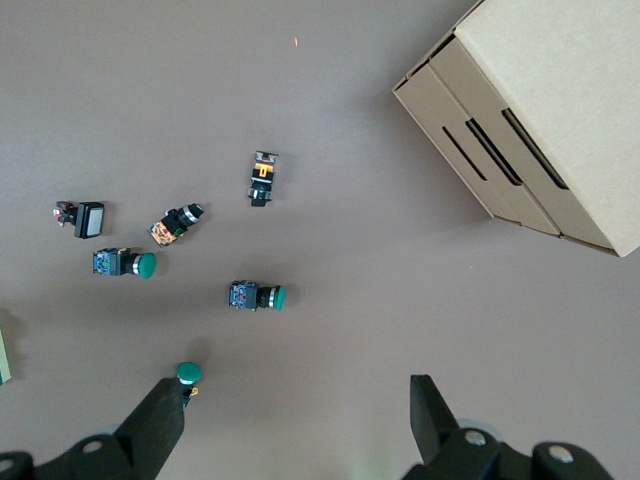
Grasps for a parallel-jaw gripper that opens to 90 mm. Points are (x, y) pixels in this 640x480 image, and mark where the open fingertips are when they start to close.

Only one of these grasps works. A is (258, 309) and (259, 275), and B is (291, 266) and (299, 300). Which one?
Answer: A

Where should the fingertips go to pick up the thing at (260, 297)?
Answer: [[259, 311], [270, 276]]

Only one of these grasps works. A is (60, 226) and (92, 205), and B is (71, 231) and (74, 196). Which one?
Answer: B

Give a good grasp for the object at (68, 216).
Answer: [[83, 245], [89, 188]]

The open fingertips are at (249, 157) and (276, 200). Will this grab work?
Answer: Yes

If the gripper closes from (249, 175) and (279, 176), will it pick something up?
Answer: Yes

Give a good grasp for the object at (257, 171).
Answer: [[246, 175], [280, 184]]

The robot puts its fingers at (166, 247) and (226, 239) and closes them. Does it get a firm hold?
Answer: No

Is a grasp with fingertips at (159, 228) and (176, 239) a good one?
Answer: No

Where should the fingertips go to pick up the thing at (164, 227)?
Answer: [[164, 205], [193, 235]]

